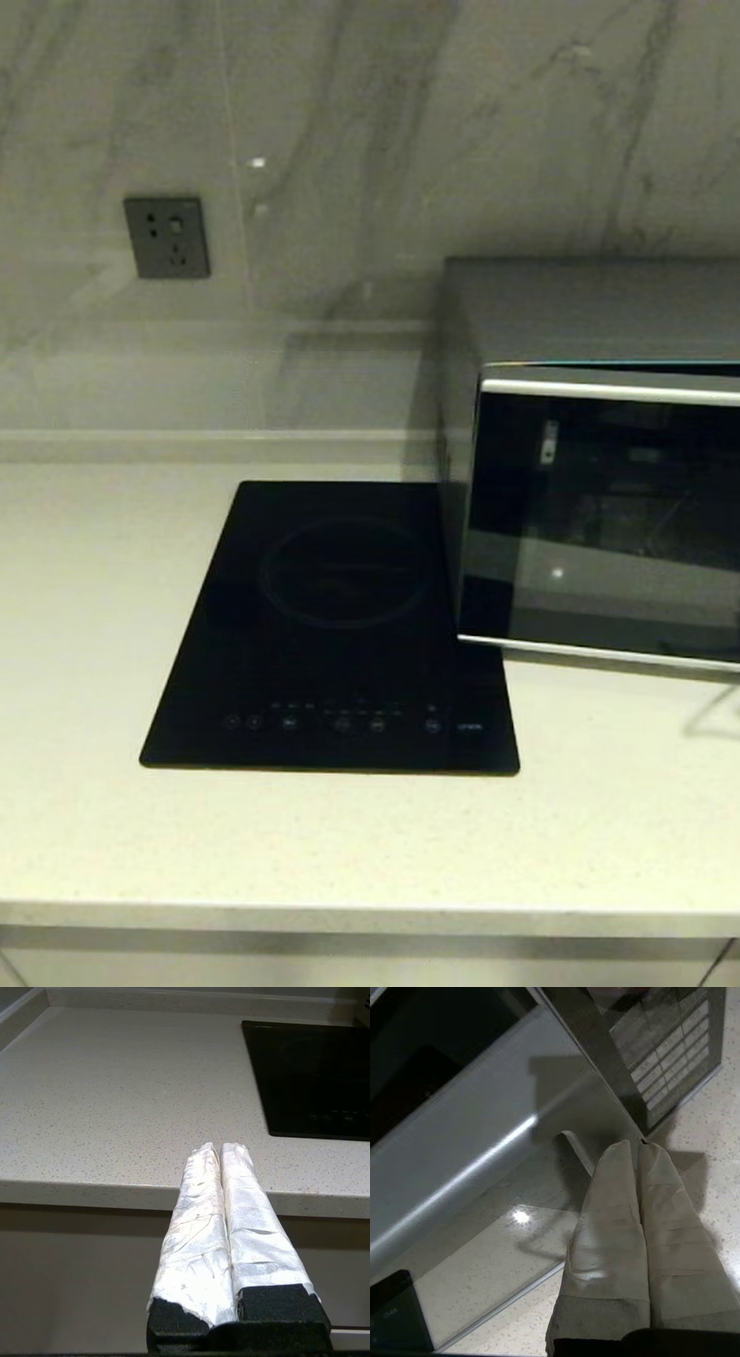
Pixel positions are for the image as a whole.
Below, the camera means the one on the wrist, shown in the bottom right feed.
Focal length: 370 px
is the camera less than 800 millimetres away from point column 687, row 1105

Yes

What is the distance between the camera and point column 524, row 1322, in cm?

41.1 centimetres

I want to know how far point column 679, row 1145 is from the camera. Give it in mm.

367 millimetres

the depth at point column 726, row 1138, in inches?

13.7 inches

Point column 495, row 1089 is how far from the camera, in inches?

4.8 inches

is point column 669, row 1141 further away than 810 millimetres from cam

No

